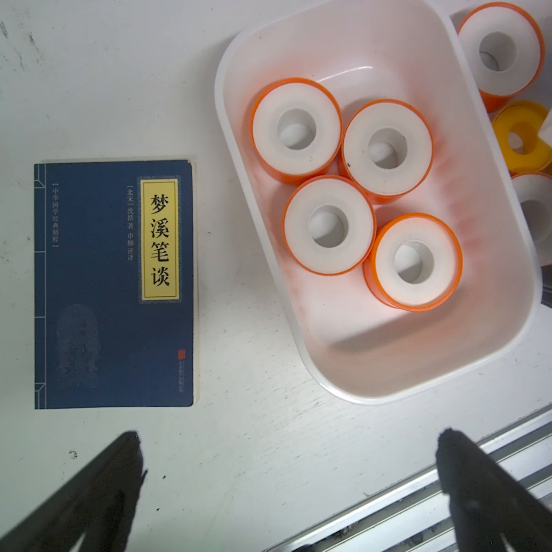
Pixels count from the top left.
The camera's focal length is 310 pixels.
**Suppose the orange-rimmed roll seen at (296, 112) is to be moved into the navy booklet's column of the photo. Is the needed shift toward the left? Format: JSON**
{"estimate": "yes"}

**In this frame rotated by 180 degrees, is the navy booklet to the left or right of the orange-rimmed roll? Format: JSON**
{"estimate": "right"}

